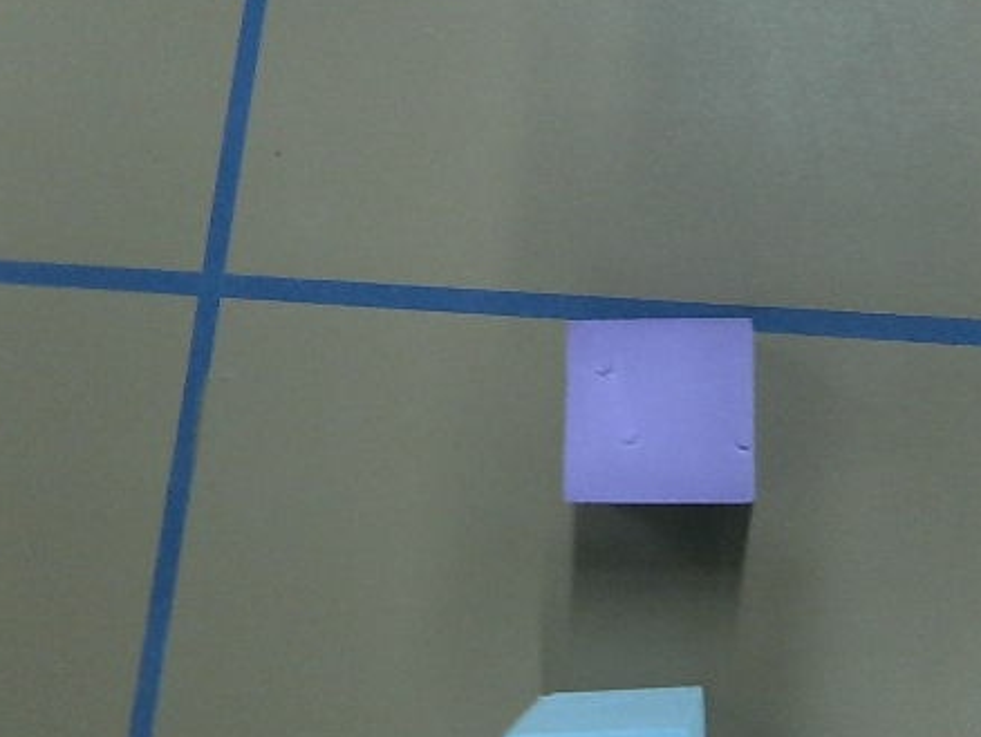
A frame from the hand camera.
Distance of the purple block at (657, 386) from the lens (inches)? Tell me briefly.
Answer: The distance from the camera to the purple block at (657, 386) is 13.7 inches.
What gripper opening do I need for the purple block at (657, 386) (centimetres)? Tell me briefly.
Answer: To grasp the purple block at (657, 386), the gripper must open about 6.2 centimetres.
